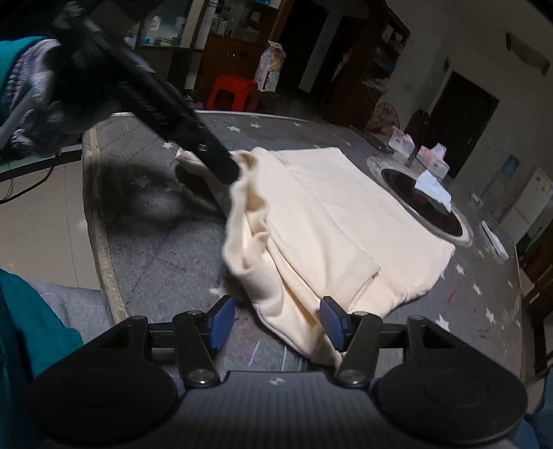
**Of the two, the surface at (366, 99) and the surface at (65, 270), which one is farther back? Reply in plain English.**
The surface at (366, 99), by depth.

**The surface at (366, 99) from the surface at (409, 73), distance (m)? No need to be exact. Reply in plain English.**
roughly 0.9 m

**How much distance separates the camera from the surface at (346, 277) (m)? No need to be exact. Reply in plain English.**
It's about 0.2 m away.

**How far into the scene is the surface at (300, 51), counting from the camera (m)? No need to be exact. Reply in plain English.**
Maybe 3.9 m.

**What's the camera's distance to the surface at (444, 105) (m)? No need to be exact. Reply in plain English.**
I'd estimate 3.5 m.

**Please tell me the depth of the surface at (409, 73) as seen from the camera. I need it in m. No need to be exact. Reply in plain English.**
3.1 m or so.

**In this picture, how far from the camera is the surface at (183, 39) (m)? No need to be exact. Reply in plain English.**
It's 1.2 m away.

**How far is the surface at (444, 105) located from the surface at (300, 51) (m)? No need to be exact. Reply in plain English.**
Straight line: 2.9 m.

